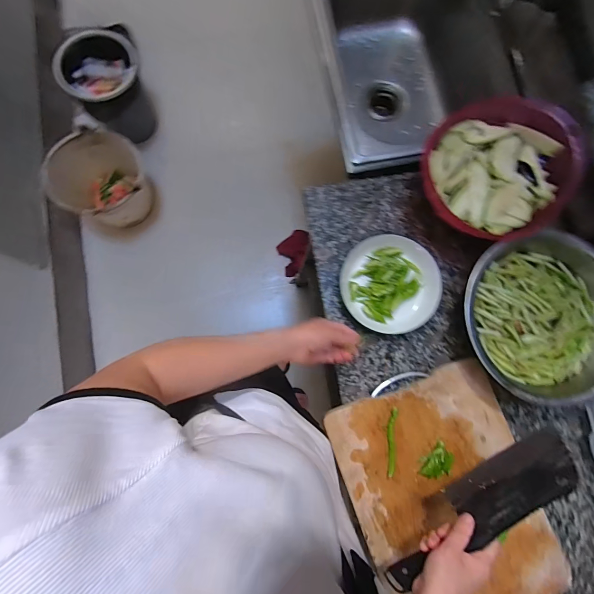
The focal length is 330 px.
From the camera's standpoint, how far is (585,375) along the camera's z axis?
0.547 meters

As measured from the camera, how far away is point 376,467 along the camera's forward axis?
1.749 feet

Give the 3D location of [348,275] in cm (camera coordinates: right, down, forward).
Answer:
(8.9, -3.7, 56.9)

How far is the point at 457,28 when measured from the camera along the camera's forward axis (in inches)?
30.22

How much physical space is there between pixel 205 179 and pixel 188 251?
0.315 m

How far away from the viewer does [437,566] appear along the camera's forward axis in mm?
374

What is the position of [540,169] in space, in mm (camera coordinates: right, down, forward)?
(408, -213, 560)

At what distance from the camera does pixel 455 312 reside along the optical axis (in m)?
0.598

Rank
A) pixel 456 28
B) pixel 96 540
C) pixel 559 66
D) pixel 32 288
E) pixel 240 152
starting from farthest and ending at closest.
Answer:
pixel 240 152, pixel 32 288, pixel 456 28, pixel 559 66, pixel 96 540

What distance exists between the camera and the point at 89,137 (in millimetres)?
1055

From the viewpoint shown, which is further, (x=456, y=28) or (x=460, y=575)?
(x=456, y=28)

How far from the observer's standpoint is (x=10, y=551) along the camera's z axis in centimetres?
10.7

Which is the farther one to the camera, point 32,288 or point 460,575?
point 32,288

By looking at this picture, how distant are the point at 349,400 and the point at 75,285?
1086 millimetres

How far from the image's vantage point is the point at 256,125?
138.4 centimetres

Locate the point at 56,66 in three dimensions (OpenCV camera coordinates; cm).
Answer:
(-76.3, -73.3, 102.6)

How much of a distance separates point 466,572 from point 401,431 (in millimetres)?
197

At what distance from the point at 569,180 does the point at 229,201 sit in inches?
45.51

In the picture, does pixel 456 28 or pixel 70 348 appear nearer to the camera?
pixel 456 28

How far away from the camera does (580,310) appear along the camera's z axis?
57.0 centimetres

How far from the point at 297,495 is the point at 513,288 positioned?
0.521m

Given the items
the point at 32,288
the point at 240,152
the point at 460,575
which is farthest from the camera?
the point at 240,152

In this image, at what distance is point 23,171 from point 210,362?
1.066 metres
